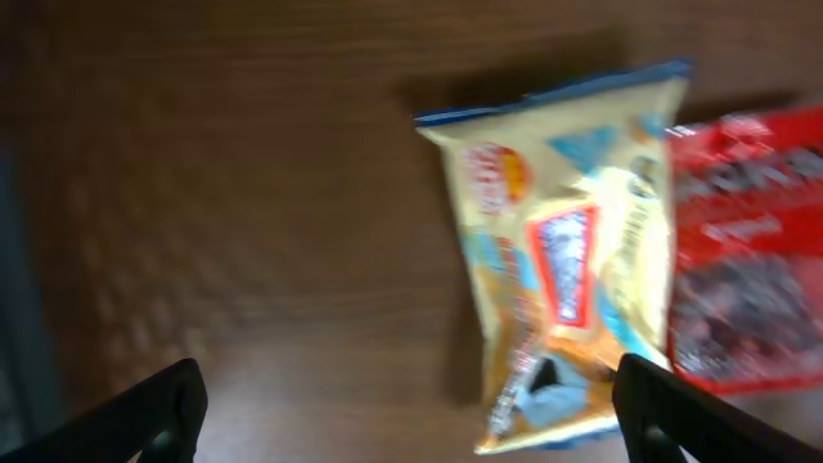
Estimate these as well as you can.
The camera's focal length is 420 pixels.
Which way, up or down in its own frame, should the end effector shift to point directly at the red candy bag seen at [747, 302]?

The gripper should go down.

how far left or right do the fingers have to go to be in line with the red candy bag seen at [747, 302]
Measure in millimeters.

Approximately 186 mm right.

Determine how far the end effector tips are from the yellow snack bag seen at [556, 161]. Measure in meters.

About 0.15 m straight-line.

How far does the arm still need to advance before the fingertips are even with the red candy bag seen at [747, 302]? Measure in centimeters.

The red candy bag seen at [747, 302]: 12 cm.

